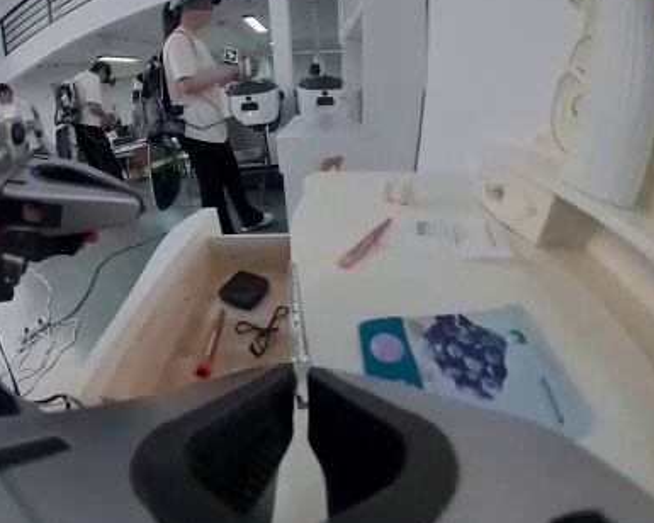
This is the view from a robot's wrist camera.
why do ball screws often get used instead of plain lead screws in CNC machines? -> Their rolling balls cut friction and backlash, so motion is more efficient and precise.
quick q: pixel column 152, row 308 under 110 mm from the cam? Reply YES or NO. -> NO
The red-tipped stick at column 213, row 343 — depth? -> 336 mm
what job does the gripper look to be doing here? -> It seems to be opening or closing a desk drawer, or handling the things in it.
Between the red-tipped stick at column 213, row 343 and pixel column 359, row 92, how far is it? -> 1583 mm
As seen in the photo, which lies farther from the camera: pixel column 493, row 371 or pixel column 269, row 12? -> pixel column 269, row 12
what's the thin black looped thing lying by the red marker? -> a bundled black cable
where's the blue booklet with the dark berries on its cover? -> It's lying on the white tabletop, to the right of the open drawer.
